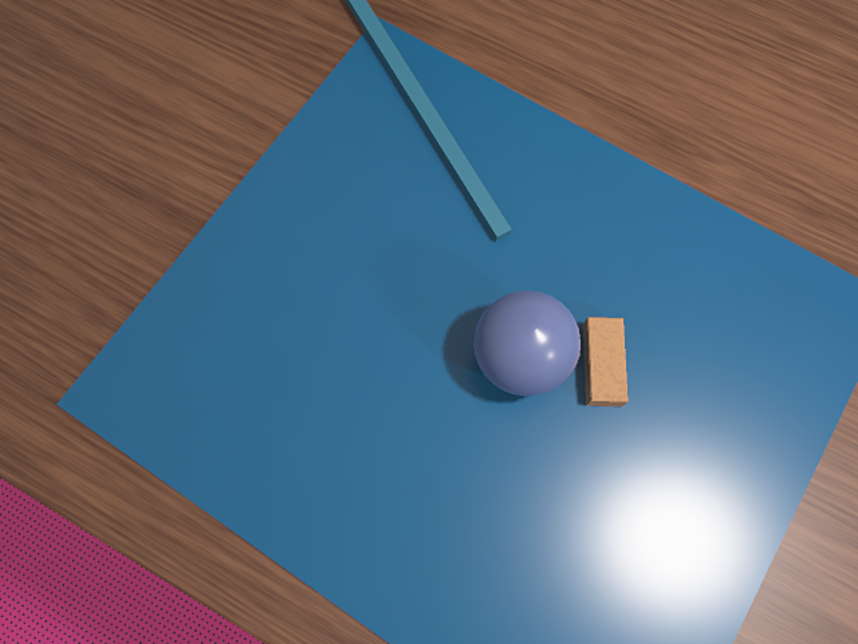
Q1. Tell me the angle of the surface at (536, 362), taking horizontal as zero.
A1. about 38°

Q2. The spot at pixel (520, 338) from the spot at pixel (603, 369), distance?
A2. about 7.7 cm

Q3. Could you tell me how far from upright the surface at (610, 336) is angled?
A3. about 90°

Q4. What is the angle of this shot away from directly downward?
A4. about 18°

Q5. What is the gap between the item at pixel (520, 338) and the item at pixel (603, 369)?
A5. about 1.3 cm

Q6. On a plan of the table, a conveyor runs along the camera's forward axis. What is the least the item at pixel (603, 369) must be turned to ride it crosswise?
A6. about 88°

